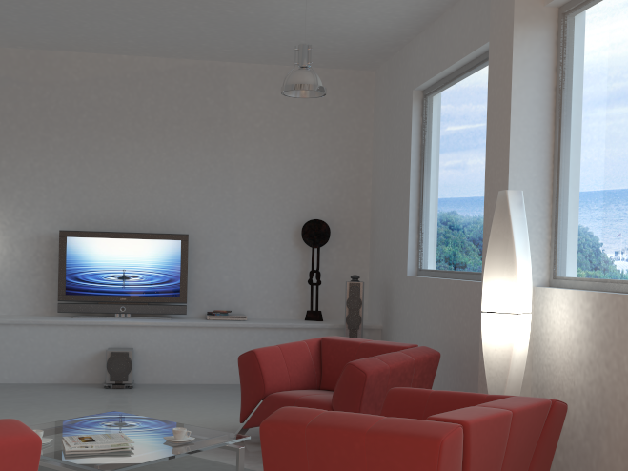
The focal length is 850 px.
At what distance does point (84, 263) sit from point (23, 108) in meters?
1.80

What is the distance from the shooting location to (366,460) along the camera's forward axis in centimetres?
329

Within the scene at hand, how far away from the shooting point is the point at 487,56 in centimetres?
672

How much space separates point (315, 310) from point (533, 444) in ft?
18.8

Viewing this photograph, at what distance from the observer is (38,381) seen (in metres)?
8.44

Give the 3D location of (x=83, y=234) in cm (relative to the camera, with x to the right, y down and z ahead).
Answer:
(-244, -1, 890)

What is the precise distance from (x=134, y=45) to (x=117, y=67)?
0.53 metres

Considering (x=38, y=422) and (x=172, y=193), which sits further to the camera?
(x=172, y=193)

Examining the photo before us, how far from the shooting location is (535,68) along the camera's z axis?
18.1ft

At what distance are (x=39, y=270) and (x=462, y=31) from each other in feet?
16.6

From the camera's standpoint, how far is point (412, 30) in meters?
8.02

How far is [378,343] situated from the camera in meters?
6.19

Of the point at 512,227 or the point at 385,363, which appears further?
the point at 385,363

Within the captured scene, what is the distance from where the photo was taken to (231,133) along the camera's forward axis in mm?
9465

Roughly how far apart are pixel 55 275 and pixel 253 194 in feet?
7.65

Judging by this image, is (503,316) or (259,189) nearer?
(503,316)

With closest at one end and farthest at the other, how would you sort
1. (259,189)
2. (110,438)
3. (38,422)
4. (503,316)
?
1. (110,438)
2. (503,316)
3. (38,422)
4. (259,189)

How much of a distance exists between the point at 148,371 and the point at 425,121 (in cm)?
377

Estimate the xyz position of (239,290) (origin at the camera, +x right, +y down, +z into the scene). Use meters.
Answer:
(-0.83, 0.62, 9.44)

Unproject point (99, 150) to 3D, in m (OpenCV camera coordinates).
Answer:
(-2.33, -0.93, 9.19)

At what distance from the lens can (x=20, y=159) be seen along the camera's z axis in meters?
9.04

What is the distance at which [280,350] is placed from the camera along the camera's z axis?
243 inches

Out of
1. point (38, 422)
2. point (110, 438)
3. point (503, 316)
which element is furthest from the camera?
point (38, 422)
